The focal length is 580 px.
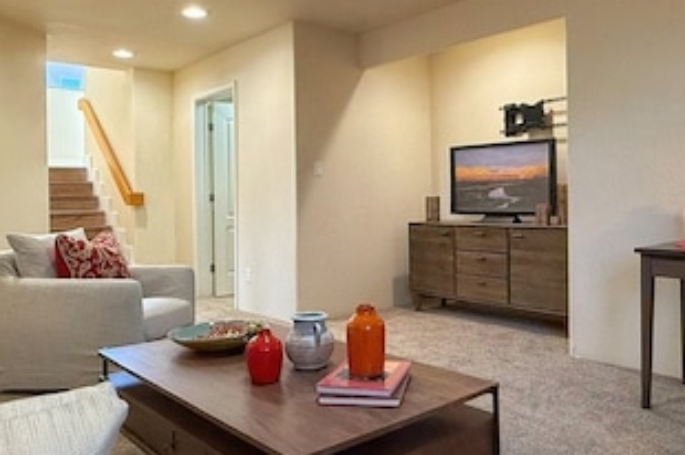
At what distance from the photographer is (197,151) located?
6.04 m

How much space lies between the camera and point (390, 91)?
5.09 metres

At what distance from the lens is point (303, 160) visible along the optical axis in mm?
4612

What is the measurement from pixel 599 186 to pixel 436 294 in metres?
1.89

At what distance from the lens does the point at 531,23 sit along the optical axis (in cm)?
362

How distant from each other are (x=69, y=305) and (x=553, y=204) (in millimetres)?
3277

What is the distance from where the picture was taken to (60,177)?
6891mm

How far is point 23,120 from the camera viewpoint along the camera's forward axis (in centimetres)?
459

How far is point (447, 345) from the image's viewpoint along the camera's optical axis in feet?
12.4

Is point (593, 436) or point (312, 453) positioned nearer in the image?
point (312, 453)

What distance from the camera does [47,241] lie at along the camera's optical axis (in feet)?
10.6

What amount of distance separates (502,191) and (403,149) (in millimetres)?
1055

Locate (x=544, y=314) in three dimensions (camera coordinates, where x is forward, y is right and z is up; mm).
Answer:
(4066, 1470, -623)

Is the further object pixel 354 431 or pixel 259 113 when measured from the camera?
pixel 259 113

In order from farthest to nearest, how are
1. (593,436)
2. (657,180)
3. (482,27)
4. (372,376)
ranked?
(482,27), (657,180), (593,436), (372,376)

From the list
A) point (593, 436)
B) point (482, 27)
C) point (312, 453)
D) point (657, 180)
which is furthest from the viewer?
point (482, 27)

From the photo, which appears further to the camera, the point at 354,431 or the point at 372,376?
the point at 372,376

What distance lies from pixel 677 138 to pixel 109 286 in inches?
120

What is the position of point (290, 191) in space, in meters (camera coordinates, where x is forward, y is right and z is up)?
(4.65, -0.39, 0.30)

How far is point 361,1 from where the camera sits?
407 centimetres

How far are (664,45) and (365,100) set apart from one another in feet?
8.20

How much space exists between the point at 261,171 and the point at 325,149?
623 mm

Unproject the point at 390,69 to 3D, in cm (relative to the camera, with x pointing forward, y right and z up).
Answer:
(506, 44, 141)
